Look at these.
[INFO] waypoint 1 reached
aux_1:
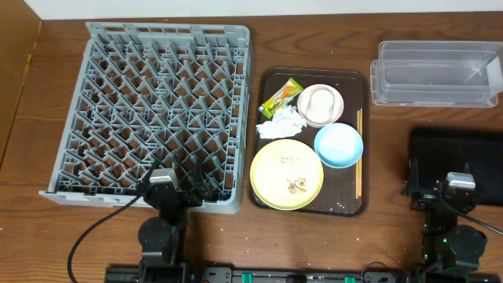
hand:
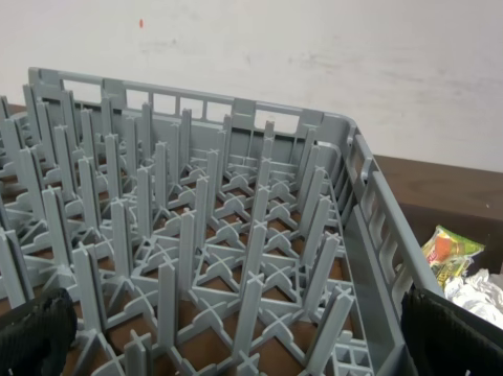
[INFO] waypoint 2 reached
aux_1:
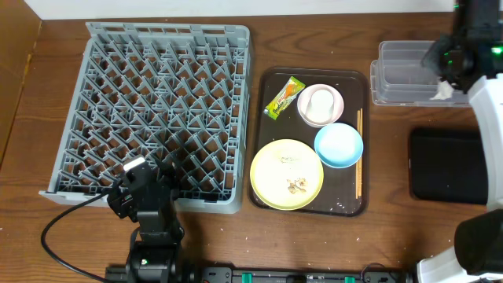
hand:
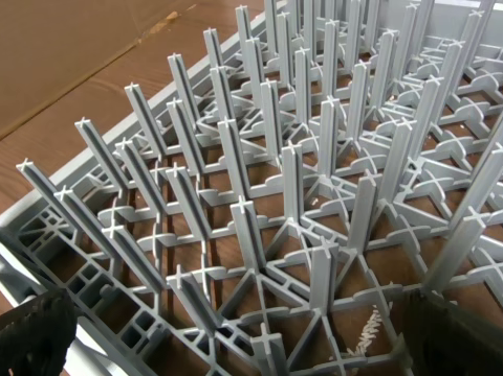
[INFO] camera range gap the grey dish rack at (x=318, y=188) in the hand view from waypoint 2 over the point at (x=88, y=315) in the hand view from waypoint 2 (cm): 5.3
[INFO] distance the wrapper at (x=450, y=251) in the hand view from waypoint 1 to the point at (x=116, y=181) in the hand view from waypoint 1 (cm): 38.4
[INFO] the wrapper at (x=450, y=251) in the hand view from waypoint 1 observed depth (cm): 39.9
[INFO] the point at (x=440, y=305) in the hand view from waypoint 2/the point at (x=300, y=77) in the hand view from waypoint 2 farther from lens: point at (x=300, y=77) in the hand view from waypoint 2
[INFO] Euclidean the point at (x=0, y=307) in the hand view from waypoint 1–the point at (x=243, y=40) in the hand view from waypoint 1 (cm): 46.7
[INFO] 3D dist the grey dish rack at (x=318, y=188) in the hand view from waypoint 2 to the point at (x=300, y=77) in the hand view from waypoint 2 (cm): 10.3
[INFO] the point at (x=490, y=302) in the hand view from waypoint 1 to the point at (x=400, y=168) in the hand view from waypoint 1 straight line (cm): 28.6
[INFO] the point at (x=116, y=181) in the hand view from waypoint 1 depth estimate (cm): 35.9
